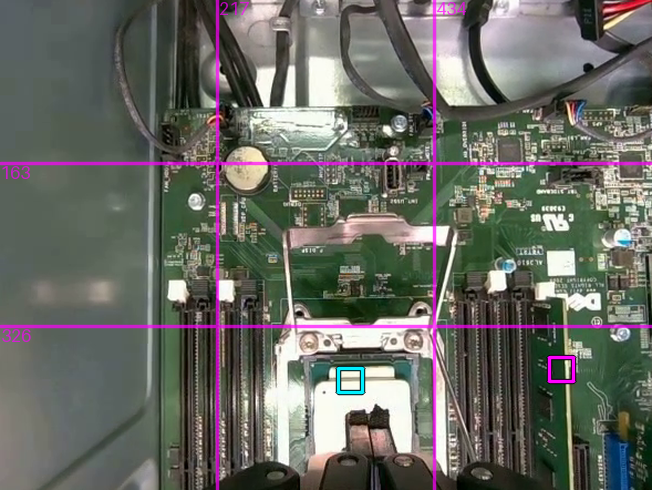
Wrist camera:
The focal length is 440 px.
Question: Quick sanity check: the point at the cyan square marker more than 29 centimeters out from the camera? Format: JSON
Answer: {"result": false}

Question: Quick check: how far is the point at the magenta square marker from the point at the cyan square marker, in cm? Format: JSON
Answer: {"result_cm": 8.5}

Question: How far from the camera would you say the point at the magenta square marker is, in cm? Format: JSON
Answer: {"result_cm": 16.9}

